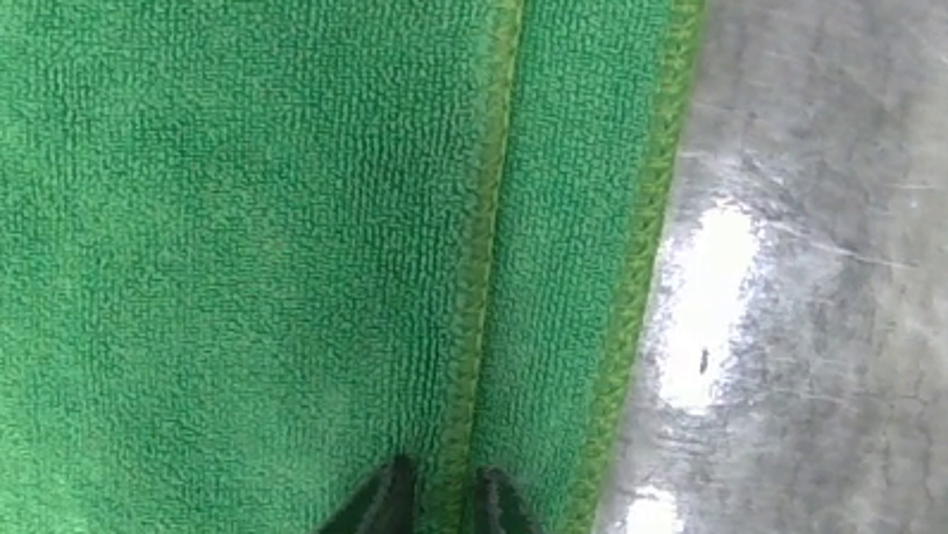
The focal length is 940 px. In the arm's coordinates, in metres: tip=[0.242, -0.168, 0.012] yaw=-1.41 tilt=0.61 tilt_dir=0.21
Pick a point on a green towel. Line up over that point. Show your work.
Green towel: pixel (198, 153)
Spot straight below the gripper: (442, 481)
Offset right in the picture ≈ -0.035 m
Offset up in the picture ≈ 0.051 m
Picture right, in the arm's axes = (cos(yaw), sin(yaw)) = (cos(-1.41), sin(-1.41)) = (0.160, -0.987)
Picture up, in the arm's axes = (-sin(yaw), cos(yaw)) = (0.987, 0.160)
Move = offset right × picture right + offset up × picture up = -0.035 × (0.160, -0.987) + 0.051 × (0.987, 0.160) = (0.045, 0.043) m
Target = tip + move = (0.242, -0.168) + (0.045, 0.043) = (0.287, -0.125) m
Length of the move = √(0.045² + 0.043²) = 0.062 m
Lined up before the move (within 0.02 m)? 0.062 ≥ 0.02, so no
